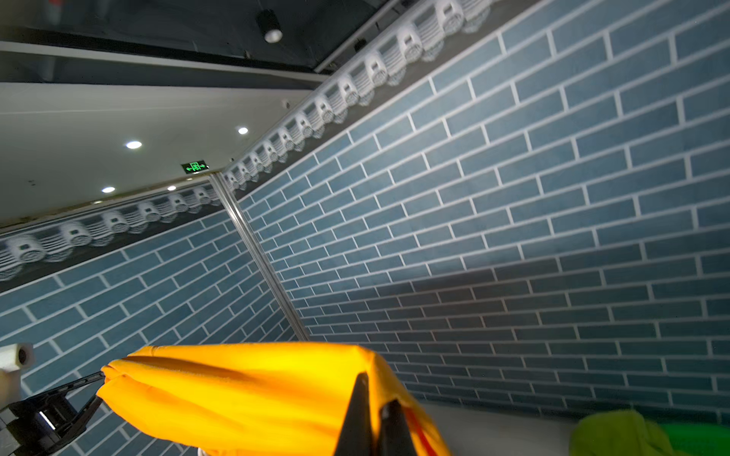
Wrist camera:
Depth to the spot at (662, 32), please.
About 337 millimeters.

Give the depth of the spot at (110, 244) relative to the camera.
About 645 millimeters.

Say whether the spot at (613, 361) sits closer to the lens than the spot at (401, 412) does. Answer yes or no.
No.

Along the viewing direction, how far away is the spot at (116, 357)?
About 619 millimeters.

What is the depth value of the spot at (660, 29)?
About 337 millimeters.

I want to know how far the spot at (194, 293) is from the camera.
About 778 millimeters.

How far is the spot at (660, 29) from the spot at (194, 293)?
About 1102 millimeters.

